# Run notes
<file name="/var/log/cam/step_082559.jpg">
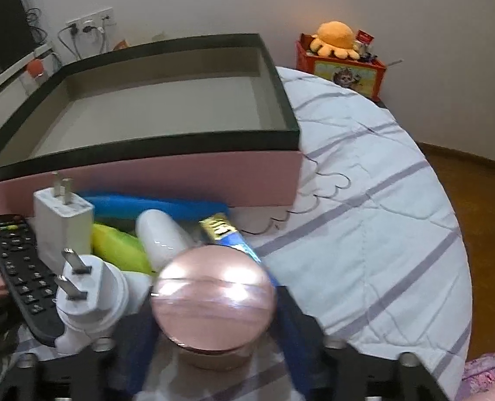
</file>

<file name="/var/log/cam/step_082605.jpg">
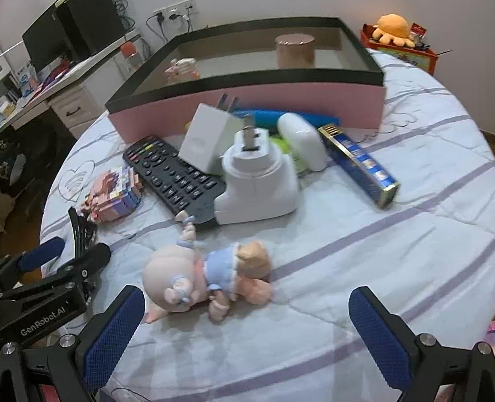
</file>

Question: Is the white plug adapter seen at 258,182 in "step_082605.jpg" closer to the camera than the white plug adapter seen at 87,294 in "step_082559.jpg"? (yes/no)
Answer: No

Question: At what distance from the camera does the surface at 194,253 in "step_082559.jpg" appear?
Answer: 10.5 centimetres

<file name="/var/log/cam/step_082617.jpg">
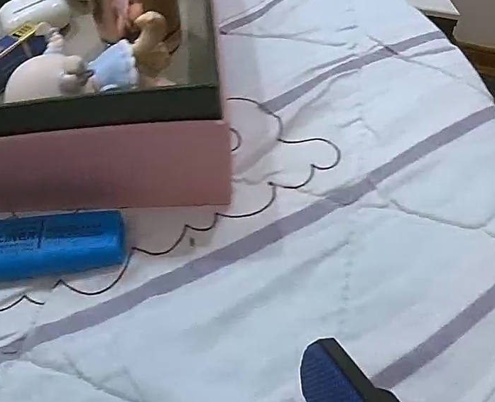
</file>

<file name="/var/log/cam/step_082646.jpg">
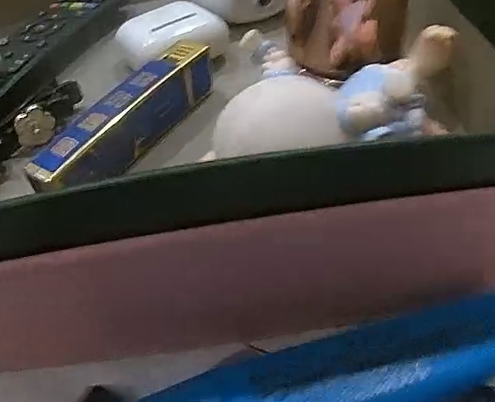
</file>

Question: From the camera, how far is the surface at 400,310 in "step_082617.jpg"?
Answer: 15.1 centimetres

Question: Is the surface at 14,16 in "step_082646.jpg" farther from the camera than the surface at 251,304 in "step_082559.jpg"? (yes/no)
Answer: Yes

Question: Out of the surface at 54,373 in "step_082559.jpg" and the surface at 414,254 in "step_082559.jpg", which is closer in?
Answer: The surface at 54,373 in "step_082559.jpg"

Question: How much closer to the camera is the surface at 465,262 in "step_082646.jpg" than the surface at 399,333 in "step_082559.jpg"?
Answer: 2.0 centimetres

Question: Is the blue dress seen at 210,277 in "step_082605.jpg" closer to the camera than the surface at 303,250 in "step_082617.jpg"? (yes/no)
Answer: Yes

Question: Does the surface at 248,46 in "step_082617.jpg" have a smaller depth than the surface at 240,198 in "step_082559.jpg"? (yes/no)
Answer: No

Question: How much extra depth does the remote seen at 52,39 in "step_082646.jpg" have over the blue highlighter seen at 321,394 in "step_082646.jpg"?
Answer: 11.4 centimetres

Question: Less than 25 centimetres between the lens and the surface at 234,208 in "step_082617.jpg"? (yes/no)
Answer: Yes

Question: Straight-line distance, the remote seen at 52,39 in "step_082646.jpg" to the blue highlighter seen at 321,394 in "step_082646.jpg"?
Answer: 20.0 centimetres

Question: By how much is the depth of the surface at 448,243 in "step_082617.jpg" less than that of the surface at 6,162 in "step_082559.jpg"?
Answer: 2.8 centimetres

